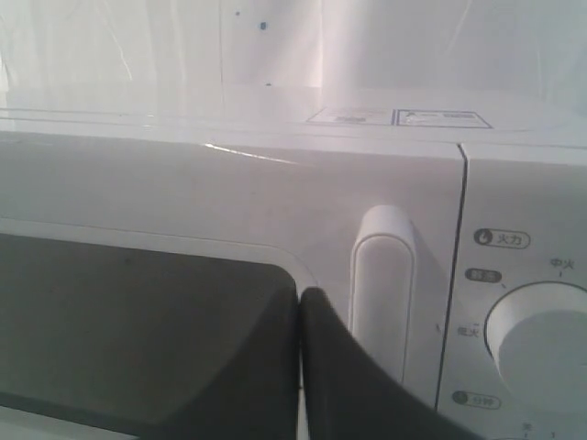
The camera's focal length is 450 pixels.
Operator: How far away from the viewer does the spot at (423, 340) sit?
A. 0.39 meters
B. 0.19 meters
Robot: B. 0.19 meters
Operator: distance camera the spot at (127, 179)
A. 0.20 meters
B. 0.11 meters
Robot: A. 0.20 meters
Operator: distance camera the spot at (438, 340)
A. 0.09 meters
B. 0.18 meters
Robot: B. 0.18 meters
Operator: How far off is the spot at (383, 269) from whoever took this picture?
A. 0.26 meters
B. 0.09 meters
C. 0.15 meters
Robot: C. 0.15 meters
Operator: The spot at (216, 254) and the spot at (150, 55): which one is nearer to the camera?
A. the spot at (150, 55)
B. the spot at (216, 254)
Robot: B. the spot at (216, 254)
